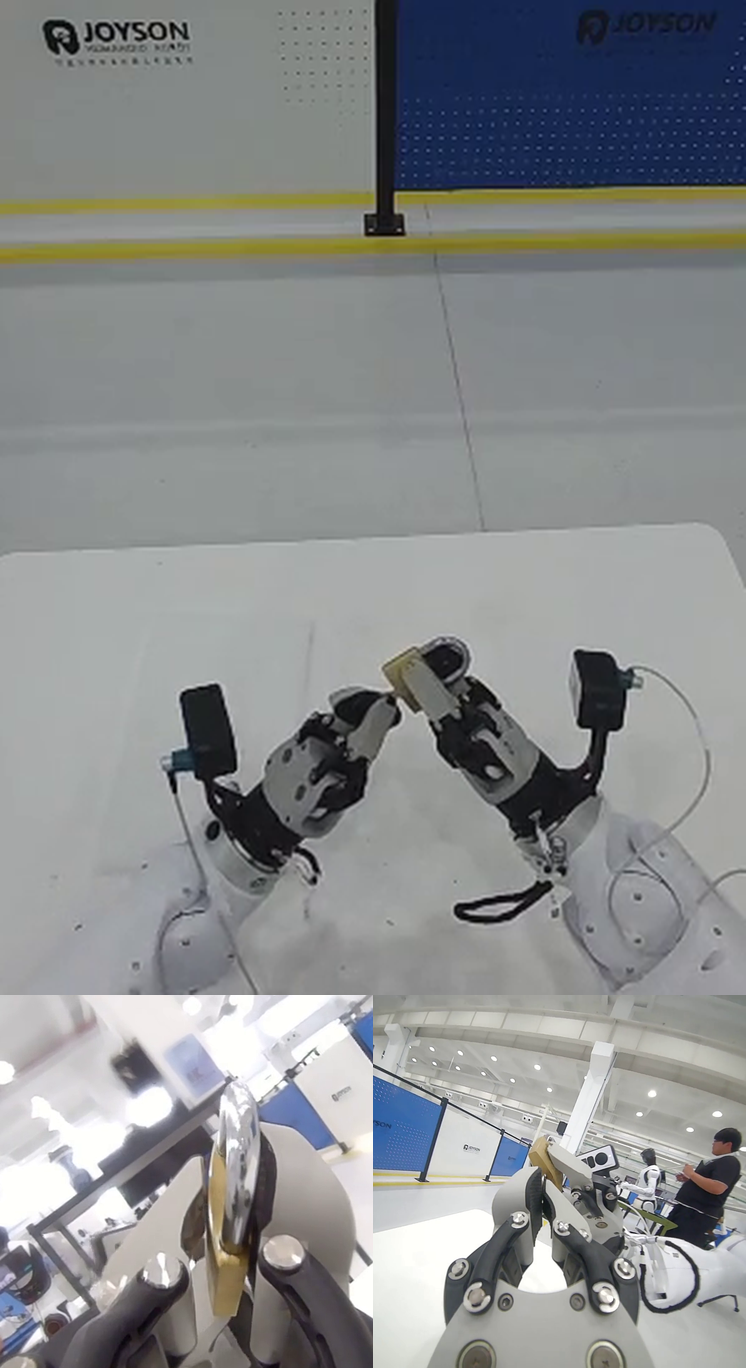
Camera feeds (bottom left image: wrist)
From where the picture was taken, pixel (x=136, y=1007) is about 3.18m away.
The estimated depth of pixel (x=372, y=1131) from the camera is 3.26m.
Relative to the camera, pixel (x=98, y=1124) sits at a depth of 6.24m.
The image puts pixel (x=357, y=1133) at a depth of 3.41m.
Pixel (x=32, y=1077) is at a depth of 5.32m.
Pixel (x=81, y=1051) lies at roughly 5.38m from the camera.
